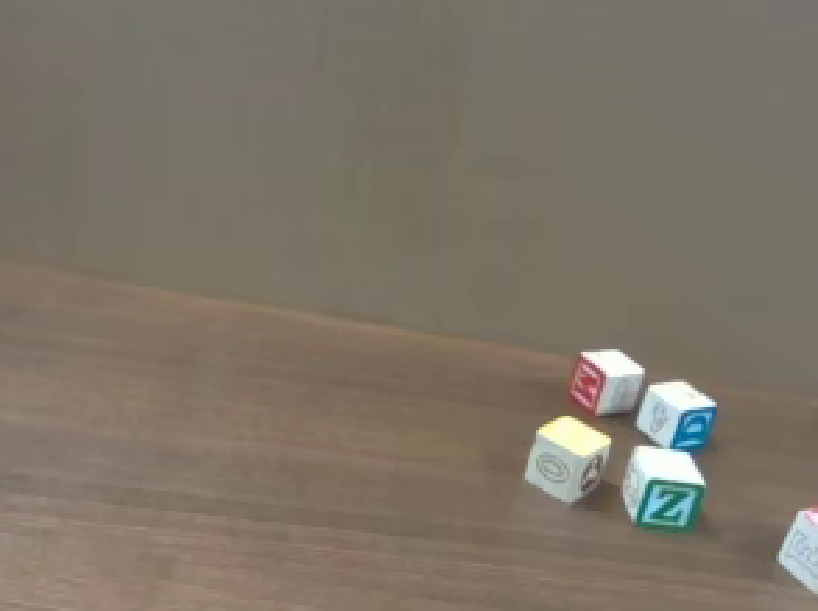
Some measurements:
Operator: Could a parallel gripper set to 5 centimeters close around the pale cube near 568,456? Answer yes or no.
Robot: yes
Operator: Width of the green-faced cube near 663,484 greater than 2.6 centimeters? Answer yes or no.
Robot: yes
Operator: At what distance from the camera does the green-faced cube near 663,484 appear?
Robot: around 44.7 centimeters
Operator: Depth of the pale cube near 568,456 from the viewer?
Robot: around 46.0 centimeters
